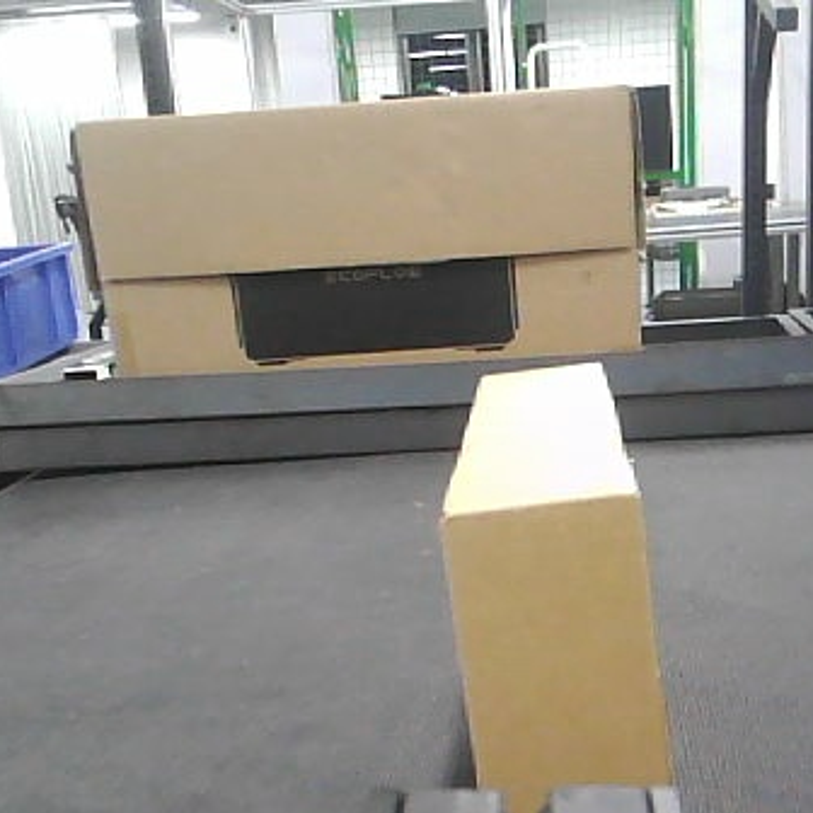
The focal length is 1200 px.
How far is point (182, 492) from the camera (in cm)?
100.1
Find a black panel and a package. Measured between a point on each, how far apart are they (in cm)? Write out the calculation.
Black panel: pixel (376, 308), depth ≈ 104.7 cm
Package: pixel (555, 584), depth ≈ 30.5 cm
Difference in the image plane ≈ 24.1 cm
Depth difference = 104.7 - 30.5 = 74.2 cm
Straight-line distance = sqrt(difference in the image plane^2 + depth difference^2) = sqrt(24.1^2 + 74.2^2) = 78.0 cm
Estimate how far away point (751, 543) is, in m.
0.74
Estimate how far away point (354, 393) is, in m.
1.03
